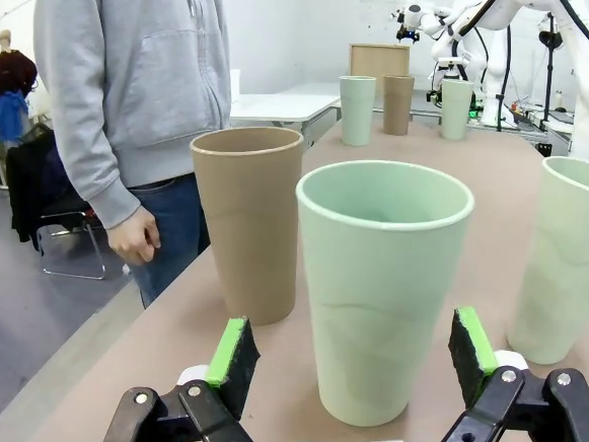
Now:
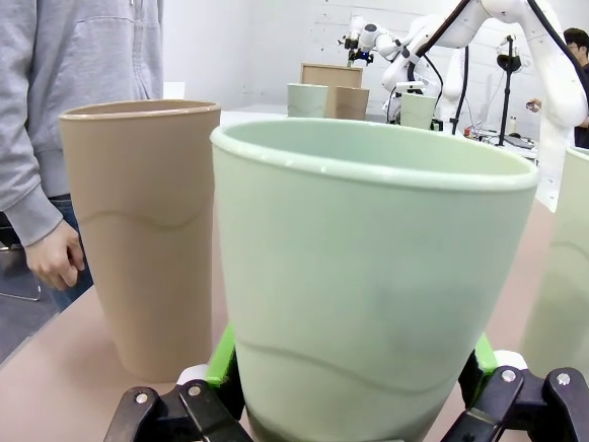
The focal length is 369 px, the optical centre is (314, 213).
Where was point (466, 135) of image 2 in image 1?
[513, 110]
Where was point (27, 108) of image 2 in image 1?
[104, 115]
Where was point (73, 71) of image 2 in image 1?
[144, 81]
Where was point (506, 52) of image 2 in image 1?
[547, 28]
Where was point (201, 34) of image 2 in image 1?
[248, 20]
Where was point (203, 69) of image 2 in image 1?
[253, 53]
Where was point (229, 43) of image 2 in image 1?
[277, 25]
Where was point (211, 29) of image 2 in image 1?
[258, 14]
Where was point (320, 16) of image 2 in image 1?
out of view
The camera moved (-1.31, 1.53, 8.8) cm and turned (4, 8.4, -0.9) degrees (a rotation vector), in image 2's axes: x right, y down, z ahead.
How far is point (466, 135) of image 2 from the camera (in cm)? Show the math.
Same point in image 1: (513, 110)
Lens distortion: too large to triangulate
Depth ≈ 247.1 cm
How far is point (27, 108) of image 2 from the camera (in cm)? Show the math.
Same point in image 1: (104, 115)
Lens distortion: too large to triangulate
Depth ≈ 40.6 cm
